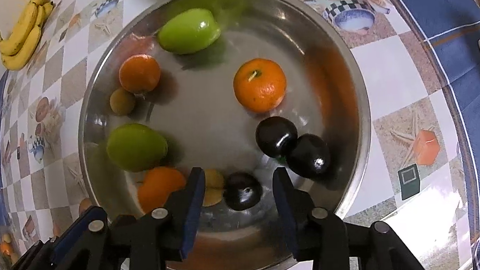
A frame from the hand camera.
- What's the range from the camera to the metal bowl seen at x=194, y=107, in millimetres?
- About 175 millimetres from the camera.
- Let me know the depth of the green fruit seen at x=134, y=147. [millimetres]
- 146 millimetres from the camera.
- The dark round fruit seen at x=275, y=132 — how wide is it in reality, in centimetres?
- Around 2.7 centimetres across.
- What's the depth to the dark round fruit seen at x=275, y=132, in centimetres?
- Maybe 13.6 centimetres.
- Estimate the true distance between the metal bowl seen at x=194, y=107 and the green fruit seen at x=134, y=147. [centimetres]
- Looks like 5.9 centimetres.
